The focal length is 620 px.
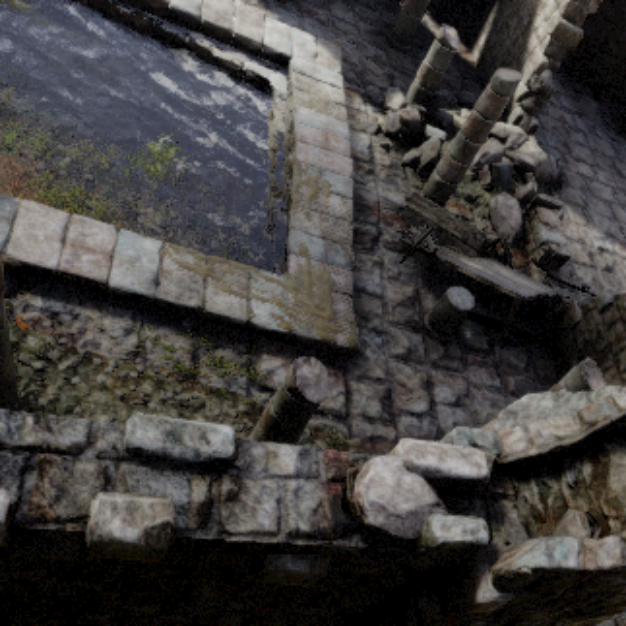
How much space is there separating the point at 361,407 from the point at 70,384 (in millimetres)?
4383

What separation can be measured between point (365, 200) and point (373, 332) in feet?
11.7

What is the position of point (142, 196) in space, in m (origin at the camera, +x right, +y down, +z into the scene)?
(-2.90, -1.89, 11.99)

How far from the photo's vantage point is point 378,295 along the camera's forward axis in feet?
40.4

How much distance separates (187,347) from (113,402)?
1506 millimetres

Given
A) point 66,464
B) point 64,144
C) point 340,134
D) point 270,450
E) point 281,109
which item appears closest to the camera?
point 66,464

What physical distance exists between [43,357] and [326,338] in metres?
4.19

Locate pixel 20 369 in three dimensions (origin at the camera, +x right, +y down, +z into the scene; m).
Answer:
(-3.79, 0.84, 8.75)

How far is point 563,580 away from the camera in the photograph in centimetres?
357

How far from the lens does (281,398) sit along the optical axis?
7.72 metres

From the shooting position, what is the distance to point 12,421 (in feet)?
12.1

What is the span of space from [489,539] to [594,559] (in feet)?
2.19

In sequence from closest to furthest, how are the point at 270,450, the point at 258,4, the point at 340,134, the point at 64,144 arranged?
the point at 270,450
the point at 64,144
the point at 340,134
the point at 258,4

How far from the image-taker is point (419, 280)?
511 inches

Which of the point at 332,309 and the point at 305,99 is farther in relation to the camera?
the point at 305,99

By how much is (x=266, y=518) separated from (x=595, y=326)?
1000cm

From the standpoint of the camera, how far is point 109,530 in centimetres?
320

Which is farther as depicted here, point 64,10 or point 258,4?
point 258,4

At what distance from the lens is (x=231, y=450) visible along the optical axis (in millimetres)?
3839

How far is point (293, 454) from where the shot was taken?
4086mm

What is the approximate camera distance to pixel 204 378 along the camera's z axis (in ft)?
31.8

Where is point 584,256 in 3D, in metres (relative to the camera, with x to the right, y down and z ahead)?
(7.07, -1.40, 15.89)
